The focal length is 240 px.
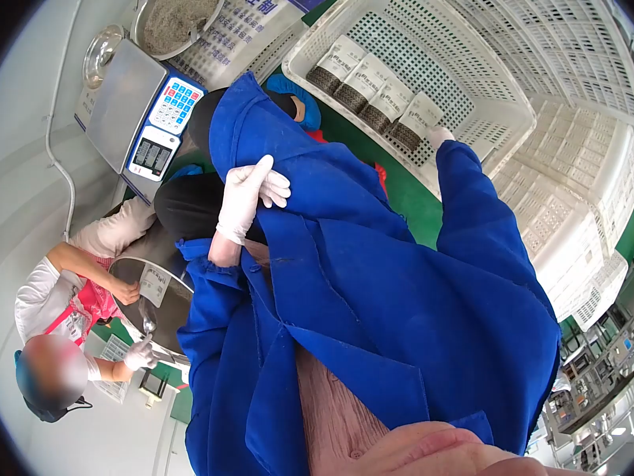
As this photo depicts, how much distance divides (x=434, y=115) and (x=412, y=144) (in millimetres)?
155

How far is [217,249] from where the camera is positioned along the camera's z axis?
35.2cm

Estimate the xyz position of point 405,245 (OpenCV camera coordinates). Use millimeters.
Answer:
(125, 10, 328)

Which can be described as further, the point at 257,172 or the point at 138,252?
the point at 138,252

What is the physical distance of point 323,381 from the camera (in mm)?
213

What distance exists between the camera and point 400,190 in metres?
0.982

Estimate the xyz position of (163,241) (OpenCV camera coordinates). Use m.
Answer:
(-0.483, 0.010, 0.654)

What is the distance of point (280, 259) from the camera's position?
0.353 metres

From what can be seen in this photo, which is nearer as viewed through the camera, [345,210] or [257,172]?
[257,172]

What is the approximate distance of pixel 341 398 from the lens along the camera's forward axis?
185 millimetres

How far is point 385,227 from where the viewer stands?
1.274 ft

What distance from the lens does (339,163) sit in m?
0.406

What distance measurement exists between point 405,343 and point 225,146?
36.7cm

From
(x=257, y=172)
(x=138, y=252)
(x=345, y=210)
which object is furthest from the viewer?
(x=138, y=252)

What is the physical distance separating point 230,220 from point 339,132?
75.7cm

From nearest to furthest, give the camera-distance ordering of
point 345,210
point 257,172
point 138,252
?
point 257,172 < point 345,210 < point 138,252

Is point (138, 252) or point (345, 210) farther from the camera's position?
point (138, 252)

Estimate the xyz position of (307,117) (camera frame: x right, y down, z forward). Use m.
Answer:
(-0.033, -0.385, 0.713)

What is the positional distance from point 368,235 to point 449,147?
0.316 meters

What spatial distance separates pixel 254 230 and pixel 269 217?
0.305 feet

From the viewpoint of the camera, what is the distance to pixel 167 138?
1.550ft

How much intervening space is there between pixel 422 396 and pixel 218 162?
0.416 m

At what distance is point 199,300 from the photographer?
35.7 centimetres
